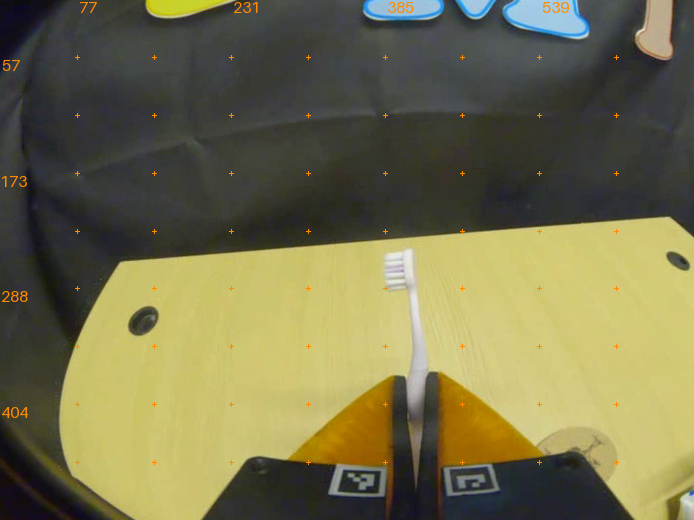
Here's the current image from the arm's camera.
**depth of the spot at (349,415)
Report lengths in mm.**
108

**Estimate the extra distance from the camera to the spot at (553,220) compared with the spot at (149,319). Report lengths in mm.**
121

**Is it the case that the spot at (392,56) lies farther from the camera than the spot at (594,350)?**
yes

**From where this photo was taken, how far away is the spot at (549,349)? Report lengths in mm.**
306

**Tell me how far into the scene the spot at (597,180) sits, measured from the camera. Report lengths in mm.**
471

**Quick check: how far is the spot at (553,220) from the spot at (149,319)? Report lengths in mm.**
777

